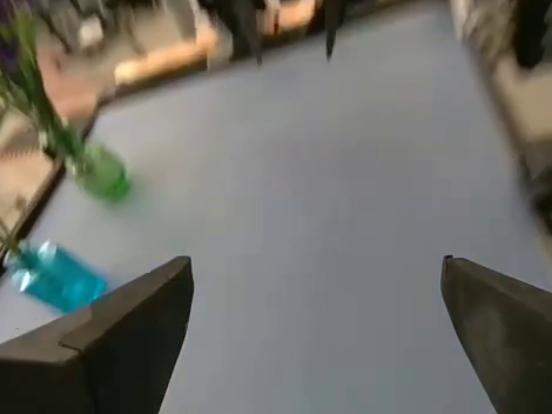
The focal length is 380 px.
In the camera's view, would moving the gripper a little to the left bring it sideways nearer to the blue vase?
yes
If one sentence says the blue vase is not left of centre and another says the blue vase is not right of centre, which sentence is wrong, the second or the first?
the first
